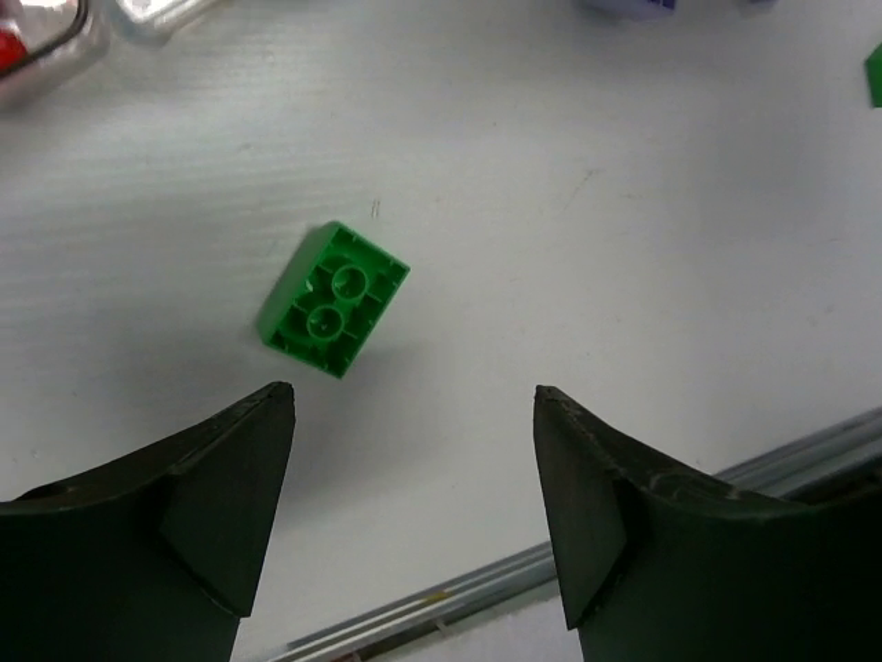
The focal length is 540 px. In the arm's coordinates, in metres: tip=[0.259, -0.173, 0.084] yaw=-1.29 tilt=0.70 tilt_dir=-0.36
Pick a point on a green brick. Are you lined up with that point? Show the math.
Green brick: at (325, 304)
Going straight down, the gripper lands at: (350, 337)
Offset right in the image ~ -0.008 m
Offset up in the image ~ 0.014 m
Image right, in the arm's axes = (cos(yaw), sin(yaw)) = (cos(-1.29), sin(-1.29)) = (0.277, -0.961)
Image up, in the arm's axes = (-sin(yaw), cos(yaw)) = (0.961, 0.277)
Move = offset right * image right + offset up * image up = -0.008 * (0.277, -0.961) + 0.014 * (0.961, 0.277) = (0.011, 0.012) m
Goal = tip + move = (0.259, -0.173) + (0.011, 0.012) = (0.270, -0.161) m
Distance to move = sqrt(0.011**2 + 0.012**2) = 0.016 m
Lined up (within 0.02 m)? 0.016 < 0.02, so yes
